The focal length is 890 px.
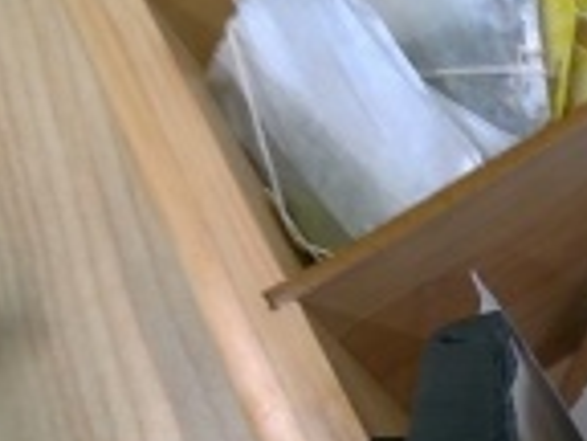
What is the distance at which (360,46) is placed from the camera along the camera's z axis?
0.133 metres

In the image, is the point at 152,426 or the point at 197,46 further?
the point at 152,426

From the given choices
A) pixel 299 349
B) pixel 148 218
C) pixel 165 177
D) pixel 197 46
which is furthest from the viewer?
pixel 148 218

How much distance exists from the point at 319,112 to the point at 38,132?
14.2 cm

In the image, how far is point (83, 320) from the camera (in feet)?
0.739

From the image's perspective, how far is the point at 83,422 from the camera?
0.692ft

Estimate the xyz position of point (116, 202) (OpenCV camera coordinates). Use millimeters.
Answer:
(-43, -4, 240)

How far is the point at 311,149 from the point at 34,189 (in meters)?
0.129

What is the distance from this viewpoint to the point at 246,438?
192mm

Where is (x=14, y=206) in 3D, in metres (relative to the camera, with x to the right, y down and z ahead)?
(-0.070, -0.003, 0.253)

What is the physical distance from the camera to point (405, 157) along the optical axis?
0.431ft

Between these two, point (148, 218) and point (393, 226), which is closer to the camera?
point (393, 226)

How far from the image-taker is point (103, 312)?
0.735 feet

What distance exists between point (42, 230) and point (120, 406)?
0.057 m

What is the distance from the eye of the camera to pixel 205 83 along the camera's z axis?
15.9 cm

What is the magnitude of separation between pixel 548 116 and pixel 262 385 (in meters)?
0.060

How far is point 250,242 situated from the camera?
12.2cm

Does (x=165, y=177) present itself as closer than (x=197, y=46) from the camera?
Yes

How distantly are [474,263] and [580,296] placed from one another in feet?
0.086

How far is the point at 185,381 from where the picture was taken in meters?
0.205

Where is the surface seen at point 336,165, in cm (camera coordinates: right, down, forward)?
(0.7, -0.8, 14.1)

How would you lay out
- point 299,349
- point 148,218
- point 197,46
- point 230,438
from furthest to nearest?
point 148,218
point 230,438
point 197,46
point 299,349
